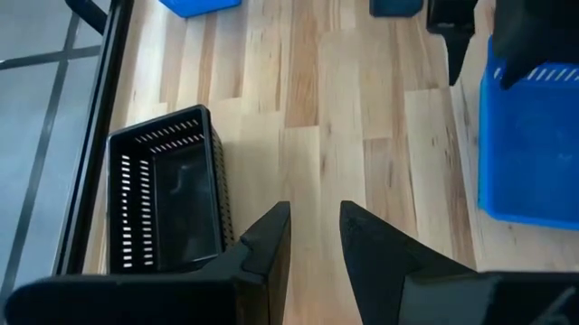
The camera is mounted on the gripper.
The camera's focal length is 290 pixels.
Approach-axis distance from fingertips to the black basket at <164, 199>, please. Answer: The black basket at <164, 199> lies ahead of the gripper tips, along the gripper axis, by 18.9 cm.
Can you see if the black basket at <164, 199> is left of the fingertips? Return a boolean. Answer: True
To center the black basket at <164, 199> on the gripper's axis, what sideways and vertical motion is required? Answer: Aligning the claw with the black basket at <164, 199> in the gripper's own frame takes 14.9 cm left and 8.8 cm down.
